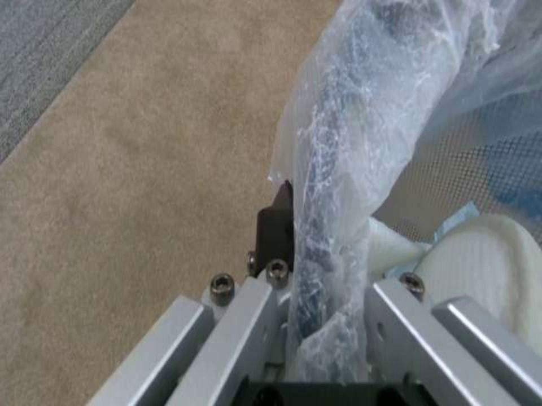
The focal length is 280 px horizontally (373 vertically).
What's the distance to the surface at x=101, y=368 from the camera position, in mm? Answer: 346 millimeters
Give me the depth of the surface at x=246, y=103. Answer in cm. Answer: 54.6 centimeters
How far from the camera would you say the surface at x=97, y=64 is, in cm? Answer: 52.0 centimeters
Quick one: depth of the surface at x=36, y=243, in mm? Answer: 384 millimeters
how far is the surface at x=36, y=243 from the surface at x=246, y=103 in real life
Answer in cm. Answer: 37.8 centimeters
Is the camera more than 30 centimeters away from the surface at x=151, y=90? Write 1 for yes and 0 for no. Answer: 1
